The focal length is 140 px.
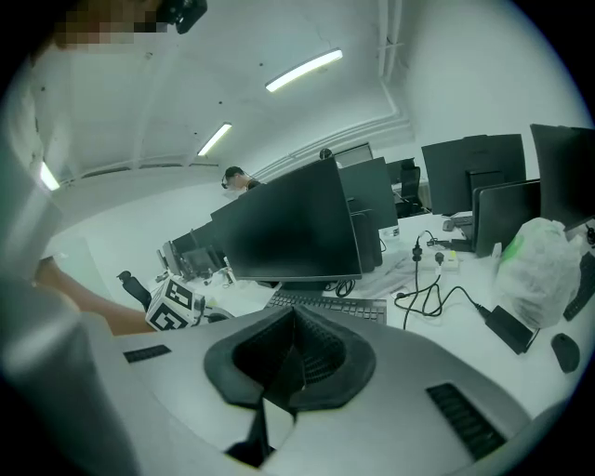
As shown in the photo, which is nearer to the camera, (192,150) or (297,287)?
(297,287)

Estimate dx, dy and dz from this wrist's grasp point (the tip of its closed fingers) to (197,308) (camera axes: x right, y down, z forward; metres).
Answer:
(-0.177, 0.082, 0.107)

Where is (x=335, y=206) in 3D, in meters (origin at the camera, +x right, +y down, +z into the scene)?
(0.093, -0.070, 0.327)

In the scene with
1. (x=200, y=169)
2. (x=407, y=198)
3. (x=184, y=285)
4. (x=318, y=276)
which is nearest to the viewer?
(x=184, y=285)

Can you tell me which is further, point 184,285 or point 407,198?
point 407,198

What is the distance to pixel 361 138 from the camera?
257.8 centimetres

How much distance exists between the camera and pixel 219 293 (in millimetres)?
772

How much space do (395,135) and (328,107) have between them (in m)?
1.545

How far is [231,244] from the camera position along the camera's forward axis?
53.5cm

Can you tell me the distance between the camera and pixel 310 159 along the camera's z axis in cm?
329.6

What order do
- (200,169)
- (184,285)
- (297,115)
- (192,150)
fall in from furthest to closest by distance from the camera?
1. (200,169)
2. (192,150)
3. (297,115)
4. (184,285)

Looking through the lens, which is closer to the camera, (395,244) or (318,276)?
(318,276)

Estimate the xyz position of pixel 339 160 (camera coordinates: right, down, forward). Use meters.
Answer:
(1.060, -1.850, 3.120)

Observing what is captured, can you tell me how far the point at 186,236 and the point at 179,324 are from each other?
1.957 meters

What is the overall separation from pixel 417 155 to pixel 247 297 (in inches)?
149.07

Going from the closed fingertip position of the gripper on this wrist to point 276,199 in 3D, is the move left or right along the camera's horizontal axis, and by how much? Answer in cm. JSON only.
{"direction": "left", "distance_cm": 4.8}

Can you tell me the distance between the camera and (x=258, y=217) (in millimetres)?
429

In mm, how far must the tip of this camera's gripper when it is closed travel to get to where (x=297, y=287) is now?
512

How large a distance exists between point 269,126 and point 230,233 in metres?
3.728

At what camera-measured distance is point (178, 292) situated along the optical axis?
0.190 m

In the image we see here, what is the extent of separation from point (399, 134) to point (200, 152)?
14.115 ft

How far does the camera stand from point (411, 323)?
268mm

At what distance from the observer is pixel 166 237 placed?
2642 mm

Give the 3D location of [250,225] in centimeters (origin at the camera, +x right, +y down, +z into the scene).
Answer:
(-15.3, -3.5, 45.4)

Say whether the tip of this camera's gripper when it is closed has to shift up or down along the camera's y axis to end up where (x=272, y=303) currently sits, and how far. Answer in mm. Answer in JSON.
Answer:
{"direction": "down", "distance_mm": 212}

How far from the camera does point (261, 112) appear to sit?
2628 millimetres

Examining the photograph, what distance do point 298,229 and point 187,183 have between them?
443.9cm
